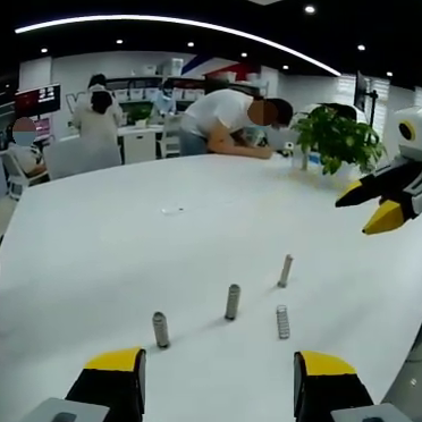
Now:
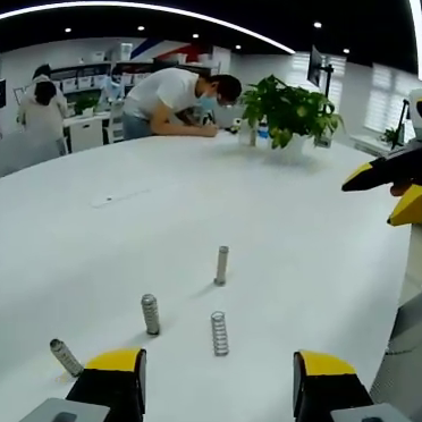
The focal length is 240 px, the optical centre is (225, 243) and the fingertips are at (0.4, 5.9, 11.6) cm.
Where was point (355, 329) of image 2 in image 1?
[384, 335]
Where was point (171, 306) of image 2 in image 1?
[244, 299]
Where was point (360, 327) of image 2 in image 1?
[388, 334]
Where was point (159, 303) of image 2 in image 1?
[241, 292]
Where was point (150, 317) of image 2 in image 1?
[232, 303]
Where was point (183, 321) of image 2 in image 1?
[250, 313]
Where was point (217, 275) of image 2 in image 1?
[281, 278]
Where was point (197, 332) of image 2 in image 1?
[262, 323]
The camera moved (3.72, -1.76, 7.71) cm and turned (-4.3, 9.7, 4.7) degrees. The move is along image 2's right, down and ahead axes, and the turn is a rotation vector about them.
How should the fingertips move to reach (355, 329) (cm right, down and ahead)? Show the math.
Match in image 1: (384, 335)
Lens distortion: too large to triangulate
Depth ≈ 26.4 cm
Right of the camera ≈ 16.9 cm
Down from the camera ≈ 11.1 cm
Offset = (right, down, depth) − fingertips = (16.9, 11.1, 26.4) − (0.4, 5.9, 11.6) = (16.5, 5.2, 14.8) cm
Between the fingers? no
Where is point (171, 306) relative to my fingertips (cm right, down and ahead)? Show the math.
Match in image 1: (244, 299)
Lens distortion: small
Corrected for the turn = (244, 299) rotated by (4.3, -9.7, -4.7) degrees = (207, 280)
Disparity in x = 207 − 171 = 36 px
Pixels from centre = 207 − 225 = -18 px
Depth = (focal length × move right − pixels from centre × move ahead) ÷ disparity = (240 × 3.72 − (-18) × 7.71) ÷ 36 = (892.8 − (-138.78)) ÷ 36 = 1031.58 ÷ 36 = 28.7 cm
Right of the camera ≈ -6.6 cm
Down from the camera ≈ 7.9 cm
Offset = (right, down, depth) − fingertips = (-6.6, 7.9, 28.7) − (0.4, 5.9, 11.6) = (-7.0, 2.0, 17.1) cm
Between the fingers? no
